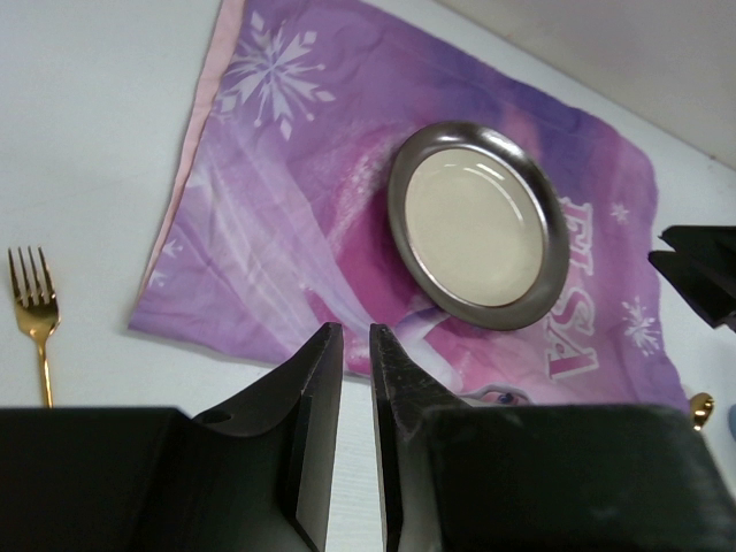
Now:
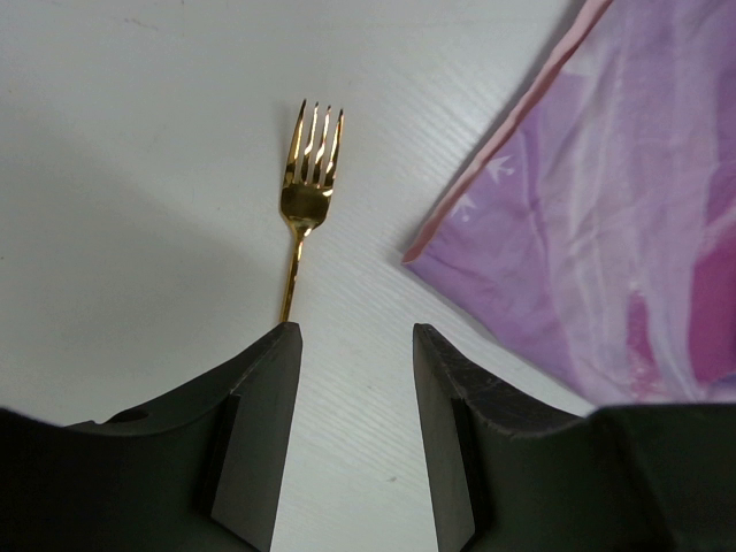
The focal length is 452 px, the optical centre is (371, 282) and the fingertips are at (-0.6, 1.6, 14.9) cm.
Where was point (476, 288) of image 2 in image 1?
[185, 321]
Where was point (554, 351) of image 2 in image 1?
[266, 343]
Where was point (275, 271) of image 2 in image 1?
[28, 373]
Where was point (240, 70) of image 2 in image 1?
out of view
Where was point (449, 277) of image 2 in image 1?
[160, 320]
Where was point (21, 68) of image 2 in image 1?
out of view
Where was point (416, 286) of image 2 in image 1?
[147, 343]
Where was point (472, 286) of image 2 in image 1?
[181, 321]
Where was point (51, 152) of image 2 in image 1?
out of view
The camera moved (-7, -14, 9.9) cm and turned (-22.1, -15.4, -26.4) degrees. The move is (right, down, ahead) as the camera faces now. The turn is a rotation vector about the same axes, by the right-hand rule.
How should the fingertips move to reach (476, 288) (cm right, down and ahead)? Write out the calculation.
In image 1: (185, 321)
Lens distortion: small
Corrected for the turn = (185, 321) rotated by (22.1, 15.4, 26.4) degrees = (347, 90)
Disparity in y = 90 - 288 = -198 px
Pixels from centre = 90 - 282 = -192 px
Depth = (focal length · move down - pixels from centre · move ahead) / disparity = (452 · (-14) - (-192) · 9.9) / (-198) = (-6328 - (-1900.8)) / (-198) = -4427.2 / (-198) = 22.4 cm
Right of the camera = (x - centre x) · depth / focal length = (476 - 371) · 22.4 / 452 = 5.2 cm
Down from the camera = (y - centre y) · depth / focal length = (288 - 282) · 22.4 / 452 = 0.3 cm
From the fingertips = (right, down, depth) - fingertips = (5.2, 0.3, 22.4) - (-0.6, 1.6, 14.9) = (5.8, -1.3, 7.5) cm
Is that point where the fingertips would close? no
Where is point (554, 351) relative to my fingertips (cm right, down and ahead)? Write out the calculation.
In image 1: (266, 343)
Lens distortion: small
Corrected for the turn = (266, 343) rotated by (22.1, 15.4, 26.4) degrees = (409, 145)
Disparity in y = 145 - 351 = -206 px
Pixels from centre = 145 - 282 = -137 px
Depth = (focal length · move down - pixels from centre · move ahead) / disparity = (452 · (-14) - (-137) · 9.9) / (-206) = (-6328 - (-1356.3)) / (-206) = -4971.7 / (-206) = 24.1 cm
Right of the camera = (x - centre x) · depth / focal length = (554 - 371) · 24.1 / 452 = 9.8 cm
Down from the camera = (y - centre y) · depth / focal length = (351 - 282) · 24.1 / 452 = 3.7 cm
From the fingertips = (right, down, depth) - fingertips = (9.8, 3.7, 24.1) - (-0.6, 1.6, 14.9) = (10.4, 2.1, 9.2) cm
Is that point where the fingertips would close? no
